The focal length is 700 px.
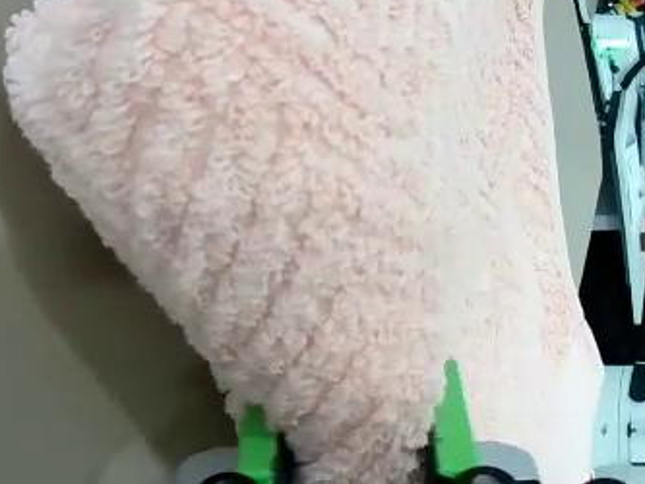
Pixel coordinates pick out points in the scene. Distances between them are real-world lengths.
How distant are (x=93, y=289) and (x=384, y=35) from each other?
79mm

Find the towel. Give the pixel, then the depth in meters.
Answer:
[324,208], 0.119 meters

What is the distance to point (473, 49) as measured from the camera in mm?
169

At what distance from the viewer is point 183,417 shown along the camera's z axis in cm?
16.4

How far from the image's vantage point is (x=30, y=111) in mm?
104

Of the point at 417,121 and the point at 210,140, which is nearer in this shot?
the point at 210,140

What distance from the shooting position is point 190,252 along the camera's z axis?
111 mm

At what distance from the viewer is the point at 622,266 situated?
6.352 feet

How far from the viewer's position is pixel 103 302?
0.145m

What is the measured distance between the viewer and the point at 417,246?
13.4 cm

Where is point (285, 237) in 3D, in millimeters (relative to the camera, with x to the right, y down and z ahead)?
(-6, -1, 115)

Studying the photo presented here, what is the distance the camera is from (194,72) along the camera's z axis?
10.4 cm

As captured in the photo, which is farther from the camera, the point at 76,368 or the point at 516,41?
the point at 516,41

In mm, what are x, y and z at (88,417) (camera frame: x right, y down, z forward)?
(-49, 37, 139)

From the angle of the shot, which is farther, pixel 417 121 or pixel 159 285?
pixel 417 121

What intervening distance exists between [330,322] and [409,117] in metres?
0.043
